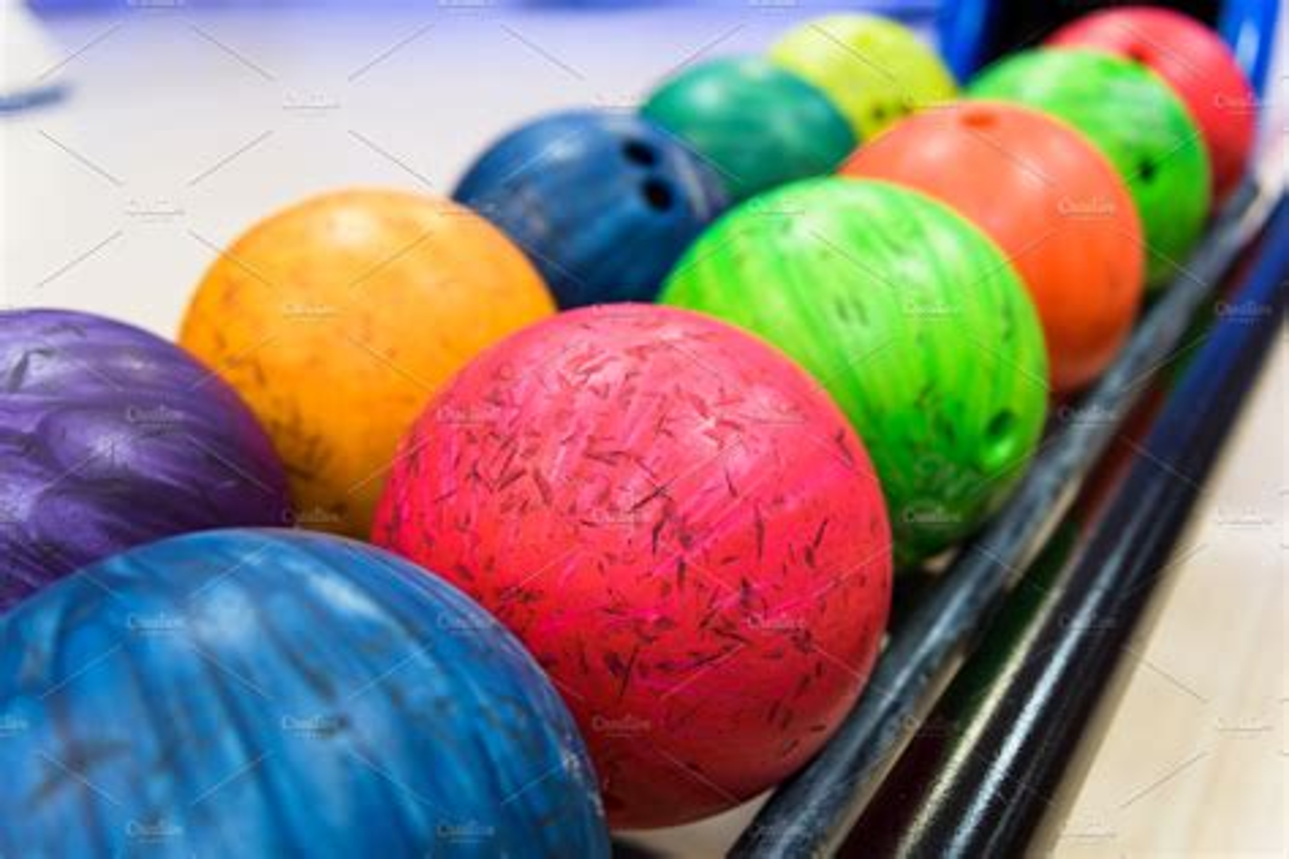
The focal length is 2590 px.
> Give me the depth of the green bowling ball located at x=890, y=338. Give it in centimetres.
about 136.3 centimetres
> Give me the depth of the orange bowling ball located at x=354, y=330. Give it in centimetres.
about 137.4 centimetres
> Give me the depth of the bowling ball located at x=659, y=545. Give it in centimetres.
about 115.0 centimetres
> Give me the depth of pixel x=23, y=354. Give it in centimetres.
about 122.1 centimetres
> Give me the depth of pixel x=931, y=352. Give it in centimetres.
about 137.3 centimetres
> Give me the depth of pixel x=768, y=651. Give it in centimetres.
about 117.0 centimetres
